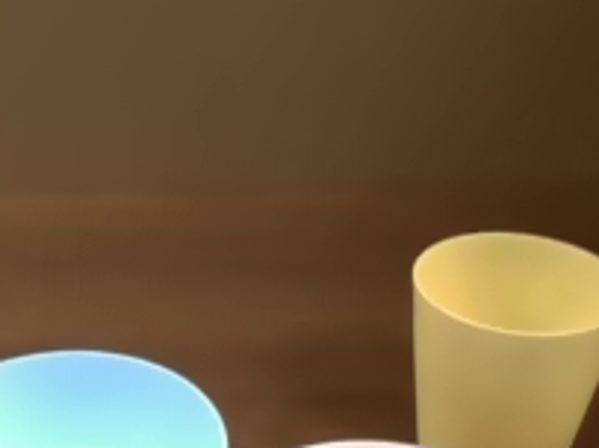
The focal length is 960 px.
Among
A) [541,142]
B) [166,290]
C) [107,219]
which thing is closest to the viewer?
[166,290]

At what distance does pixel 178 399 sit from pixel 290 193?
291 millimetres

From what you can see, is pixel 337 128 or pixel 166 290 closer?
pixel 166 290

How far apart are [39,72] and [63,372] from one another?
0.878ft

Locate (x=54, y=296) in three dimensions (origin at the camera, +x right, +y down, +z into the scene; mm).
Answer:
(-133, 39, 507)

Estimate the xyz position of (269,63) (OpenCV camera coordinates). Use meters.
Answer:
(-0.020, -0.098, 0.601)

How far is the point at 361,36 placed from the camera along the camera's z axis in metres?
0.601

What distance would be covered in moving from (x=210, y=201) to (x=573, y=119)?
9.48 inches

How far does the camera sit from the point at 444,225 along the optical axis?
60.5 cm

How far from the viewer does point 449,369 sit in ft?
1.163

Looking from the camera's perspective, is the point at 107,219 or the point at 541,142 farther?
the point at 541,142

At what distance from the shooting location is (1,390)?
1.187ft

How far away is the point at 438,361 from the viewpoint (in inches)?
14.15

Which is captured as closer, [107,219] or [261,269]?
[261,269]

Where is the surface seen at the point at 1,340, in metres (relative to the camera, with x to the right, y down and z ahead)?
(-0.151, 0.059, 0.467)

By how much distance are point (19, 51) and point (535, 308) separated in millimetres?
347

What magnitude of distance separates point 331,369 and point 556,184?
0.274 metres

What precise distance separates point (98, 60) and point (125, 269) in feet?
0.446

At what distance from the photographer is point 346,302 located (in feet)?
1.703

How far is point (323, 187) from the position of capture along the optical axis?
0.645 meters

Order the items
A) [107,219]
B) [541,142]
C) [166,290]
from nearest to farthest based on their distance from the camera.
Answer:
[166,290] → [107,219] → [541,142]

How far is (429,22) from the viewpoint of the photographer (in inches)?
23.80

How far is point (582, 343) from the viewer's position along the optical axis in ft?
1.122
